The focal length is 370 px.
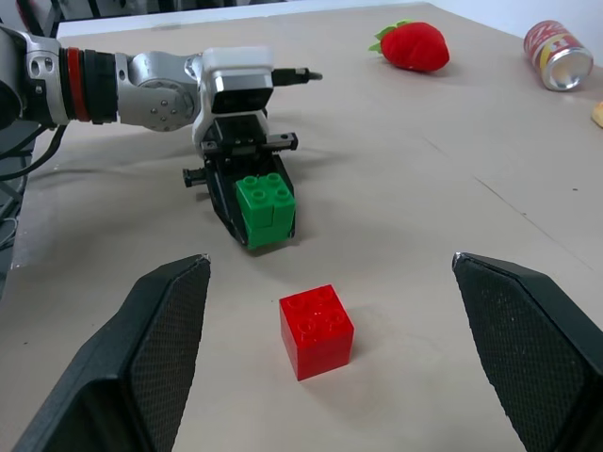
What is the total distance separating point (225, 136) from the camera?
0.277m

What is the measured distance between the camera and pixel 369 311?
0.234 metres

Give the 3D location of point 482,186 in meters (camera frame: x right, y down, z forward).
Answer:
(0.167, -0.035, 0.336)

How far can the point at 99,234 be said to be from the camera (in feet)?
0.944

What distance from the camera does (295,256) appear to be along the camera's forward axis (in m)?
0.271

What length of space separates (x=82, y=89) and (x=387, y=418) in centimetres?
31.5

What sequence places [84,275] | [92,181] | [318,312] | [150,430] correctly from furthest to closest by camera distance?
[92,181] → [84,275] → [318,312] → [150,430]

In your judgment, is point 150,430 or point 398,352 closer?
point 150,430

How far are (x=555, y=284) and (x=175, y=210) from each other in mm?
281

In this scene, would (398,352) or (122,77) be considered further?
(122,77)

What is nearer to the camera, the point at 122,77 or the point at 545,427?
the point at 545,427

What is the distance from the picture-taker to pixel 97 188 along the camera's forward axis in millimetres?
329

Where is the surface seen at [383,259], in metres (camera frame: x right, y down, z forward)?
(0.062, 0.025, 0.268)

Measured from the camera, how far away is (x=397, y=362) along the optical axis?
20.8cm

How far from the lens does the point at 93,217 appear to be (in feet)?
0.993

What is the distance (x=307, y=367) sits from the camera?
19.4 centimetres

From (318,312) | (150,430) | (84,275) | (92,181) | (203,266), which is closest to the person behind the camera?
(150,430)

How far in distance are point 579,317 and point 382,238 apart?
22.0 cm

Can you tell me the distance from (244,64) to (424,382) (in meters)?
0.222

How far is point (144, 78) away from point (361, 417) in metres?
0.287

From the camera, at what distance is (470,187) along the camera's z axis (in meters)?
0.335

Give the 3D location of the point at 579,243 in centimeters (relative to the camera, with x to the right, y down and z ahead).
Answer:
(21.5, 1.4, 28.2)

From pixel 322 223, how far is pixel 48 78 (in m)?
0.236
